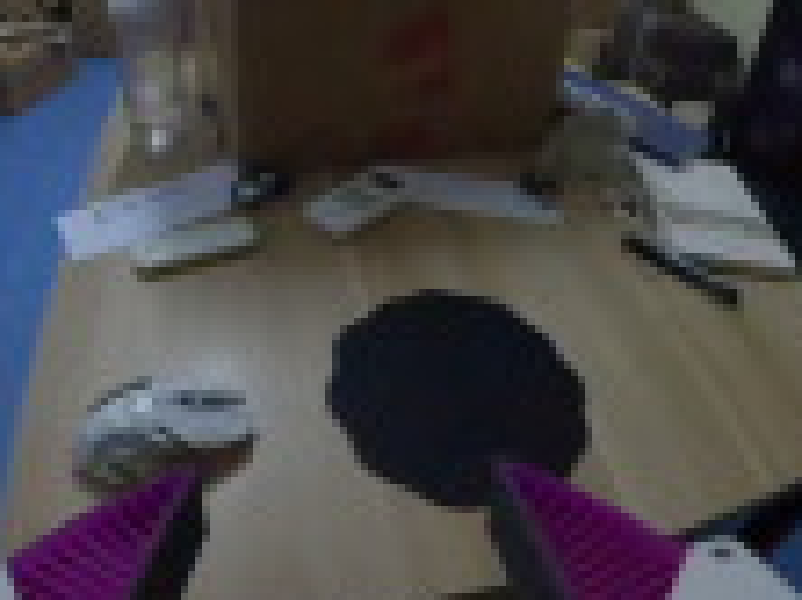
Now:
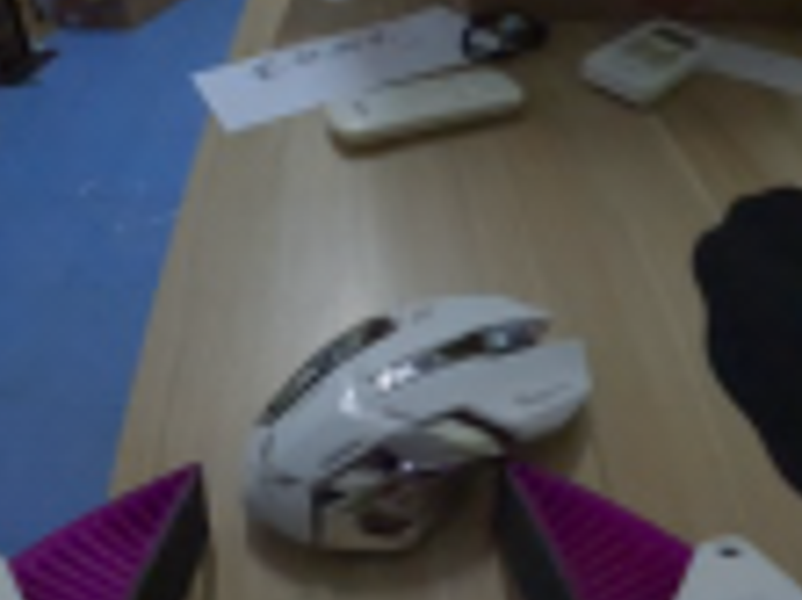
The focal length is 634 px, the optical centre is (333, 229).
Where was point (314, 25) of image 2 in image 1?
[137, 176]
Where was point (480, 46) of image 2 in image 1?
[243, 196]
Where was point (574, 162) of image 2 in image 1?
[279, 282]
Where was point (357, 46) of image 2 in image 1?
[162, 196]
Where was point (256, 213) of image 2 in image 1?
[86, 314]
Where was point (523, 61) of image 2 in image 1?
[268, 207]
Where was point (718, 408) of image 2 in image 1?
[325, 426]
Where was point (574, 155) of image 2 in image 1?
[281, 277]
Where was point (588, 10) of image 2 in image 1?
[331, 161]
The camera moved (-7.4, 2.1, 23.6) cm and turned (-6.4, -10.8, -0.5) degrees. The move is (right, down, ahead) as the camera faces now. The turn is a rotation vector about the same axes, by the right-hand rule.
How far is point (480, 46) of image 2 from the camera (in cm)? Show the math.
Match in image 1: (243, 196)
Lens distortion: too large to triangulate
Depth by eye: about 43.4 cm
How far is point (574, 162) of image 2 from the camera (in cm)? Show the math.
Match in image 1: (279, 282)
Lens distortion: too large to triangulate
Depth by eye: about 33.3 cm
